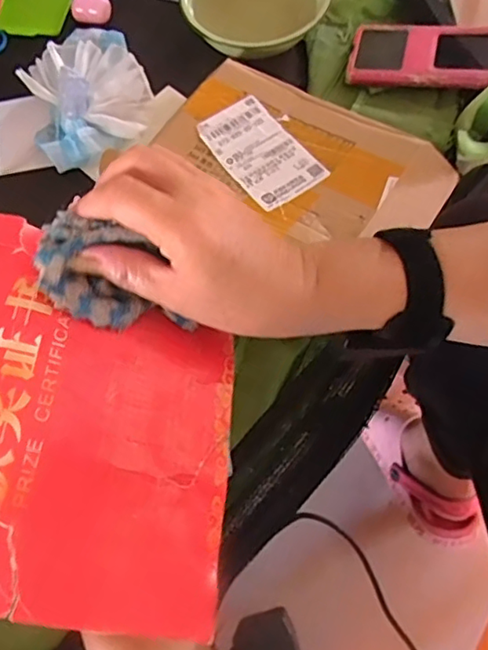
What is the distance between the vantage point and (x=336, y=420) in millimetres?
526

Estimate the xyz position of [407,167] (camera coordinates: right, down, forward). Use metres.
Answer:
(0.152, -0.149, 0.560)

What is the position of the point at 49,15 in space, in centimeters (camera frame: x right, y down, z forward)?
(-24.5, -39.1, 68.5)

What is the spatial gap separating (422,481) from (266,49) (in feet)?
1.743

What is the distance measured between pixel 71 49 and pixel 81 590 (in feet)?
1.940

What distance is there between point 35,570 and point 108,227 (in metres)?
0.176

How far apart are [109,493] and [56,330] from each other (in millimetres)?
91

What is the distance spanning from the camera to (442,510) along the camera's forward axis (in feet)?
2.394

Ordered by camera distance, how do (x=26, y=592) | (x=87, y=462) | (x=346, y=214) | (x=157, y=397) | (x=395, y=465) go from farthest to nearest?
(x=395, y=465), (x=346, y=214), (x=157, y=397), (x=87, y=462), (x=26, y=592)

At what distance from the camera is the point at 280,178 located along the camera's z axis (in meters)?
0.561

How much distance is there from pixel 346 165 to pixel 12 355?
0.385m

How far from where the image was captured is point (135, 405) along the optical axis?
0.326 metres

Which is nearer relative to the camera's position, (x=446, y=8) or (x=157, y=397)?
(x=157, y=397)

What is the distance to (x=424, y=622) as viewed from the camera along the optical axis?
0.764 metres

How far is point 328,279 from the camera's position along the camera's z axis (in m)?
0.332

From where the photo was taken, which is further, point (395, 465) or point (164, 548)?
point (395, 465)

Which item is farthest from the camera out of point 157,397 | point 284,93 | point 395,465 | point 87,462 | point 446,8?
point 395,465

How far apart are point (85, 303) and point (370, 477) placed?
2.151ft

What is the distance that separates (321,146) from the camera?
1.889 ft

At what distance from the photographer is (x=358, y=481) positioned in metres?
0.874

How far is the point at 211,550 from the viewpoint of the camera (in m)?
0.319

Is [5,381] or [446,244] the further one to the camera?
[446,244]

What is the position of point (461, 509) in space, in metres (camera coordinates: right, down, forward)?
(0.243, 0.207, 0.716)
